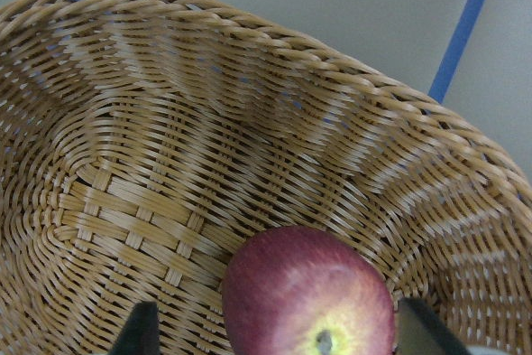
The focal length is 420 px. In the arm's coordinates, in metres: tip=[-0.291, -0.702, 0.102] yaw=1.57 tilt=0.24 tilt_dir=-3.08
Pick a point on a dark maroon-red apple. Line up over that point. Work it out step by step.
Dark maroon-red apple: at (308, 307)
Spot straight below the gripper: (273, 299)
Gap right in the image ≈ 0.015 m
Gap up in the image ≈ -0.004 m
Image right, in the arm's axes = (cos(yaw), sin(yaw)) = (cos(1.57), sin(1.57)) = (0.001, 1.000)
Image up, in the arm's axes = (-sin(yaw), cos(yaw)) = (-1.000, 0.001)
Move = gap right · image right + gap up · image up = 0.015 · (0.001, 1.000) + (-0.004) · (-1.000, 0.001) = (0.004, 0.015) m
New position = tip + move = (-0.291, -0.702) + (0.004, 0.015) = (-0.287, -0.687) m
Length of the move = √(0.004² + 0.015²) = 0.016 m
Already lined up (within 0.02 m)? 0.016 < 0.02, so yes
